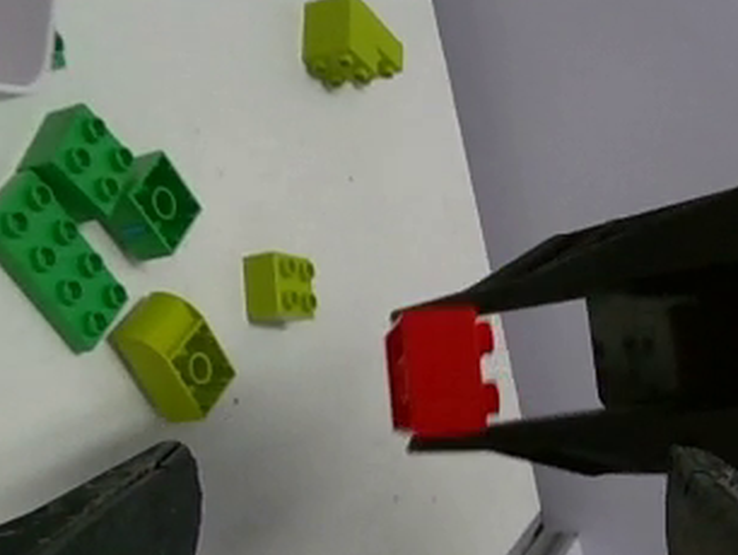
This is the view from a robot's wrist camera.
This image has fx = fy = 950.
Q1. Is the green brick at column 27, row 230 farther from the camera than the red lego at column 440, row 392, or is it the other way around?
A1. green brick

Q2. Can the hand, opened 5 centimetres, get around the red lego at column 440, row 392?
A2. Yes

